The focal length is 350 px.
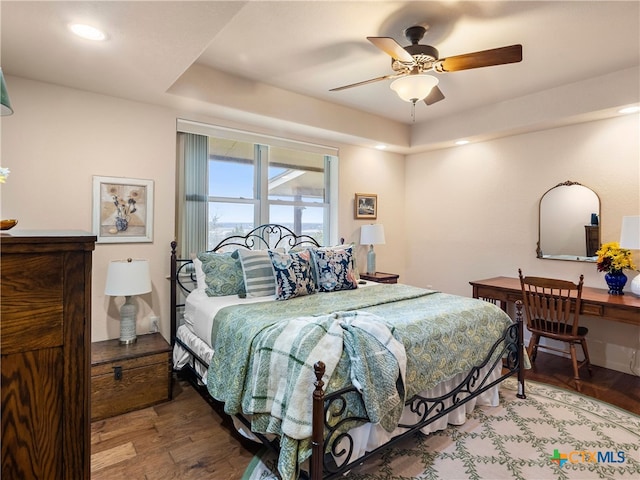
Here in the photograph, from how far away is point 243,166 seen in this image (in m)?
3.89

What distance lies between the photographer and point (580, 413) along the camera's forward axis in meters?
2.57

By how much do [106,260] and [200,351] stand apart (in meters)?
1.15

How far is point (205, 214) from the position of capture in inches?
141

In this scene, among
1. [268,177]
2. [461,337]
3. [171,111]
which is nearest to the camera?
[461,337]

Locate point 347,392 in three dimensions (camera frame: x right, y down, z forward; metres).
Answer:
(0.13, 0.74, 1.70)

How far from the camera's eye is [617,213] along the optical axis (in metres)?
3.42

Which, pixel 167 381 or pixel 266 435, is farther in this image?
pixel 167 381

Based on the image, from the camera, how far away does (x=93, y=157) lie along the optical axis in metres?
2.89

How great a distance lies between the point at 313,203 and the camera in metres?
4.53

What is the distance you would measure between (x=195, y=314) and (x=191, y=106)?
187 cm

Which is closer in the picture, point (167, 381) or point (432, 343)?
point (432, 343)

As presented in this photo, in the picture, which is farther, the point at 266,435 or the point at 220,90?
the point at 220,90

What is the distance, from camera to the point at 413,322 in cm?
218

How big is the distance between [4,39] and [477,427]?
382 cm

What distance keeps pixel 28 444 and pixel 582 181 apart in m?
4.56

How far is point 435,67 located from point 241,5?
1384 mm

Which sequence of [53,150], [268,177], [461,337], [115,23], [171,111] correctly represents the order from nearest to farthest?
[115,23] < [461,337] < [53,150] < [171,111] < [268,177]

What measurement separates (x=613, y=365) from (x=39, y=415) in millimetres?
4472

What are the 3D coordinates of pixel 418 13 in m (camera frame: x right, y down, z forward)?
(0.64, -1.47, 2.29)

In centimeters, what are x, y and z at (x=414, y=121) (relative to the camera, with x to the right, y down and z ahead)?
(126, -158, 467)

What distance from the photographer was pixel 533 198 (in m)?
4.00

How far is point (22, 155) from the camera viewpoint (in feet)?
8.59
